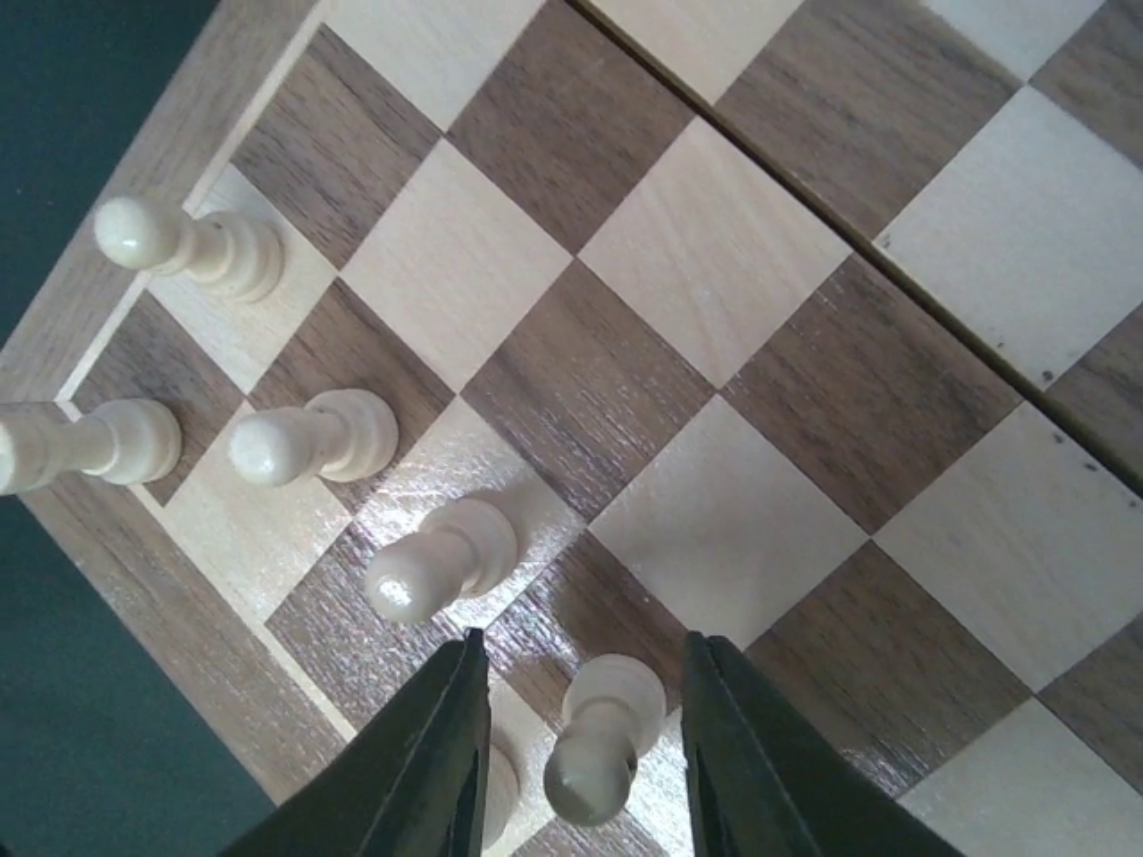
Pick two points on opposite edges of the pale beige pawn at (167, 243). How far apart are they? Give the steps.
Physical size ≈ 2.8 cm
Edges: (96, 231), (280, 264)
Size in the image = √((280 − 96)² + (264 − 231)²) = 187 px
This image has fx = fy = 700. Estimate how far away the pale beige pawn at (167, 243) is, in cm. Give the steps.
Depth = focal length × physical size / size in the image = 700 × 2.8 / 187 = 10.5 cm
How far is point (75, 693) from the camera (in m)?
0.18
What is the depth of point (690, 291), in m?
0.10
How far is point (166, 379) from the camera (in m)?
0.13
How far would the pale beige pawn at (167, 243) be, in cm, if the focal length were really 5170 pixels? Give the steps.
Depth = focal length × physical size / size in the image = 5170 × 2.8 / 187 = 77.4 cm
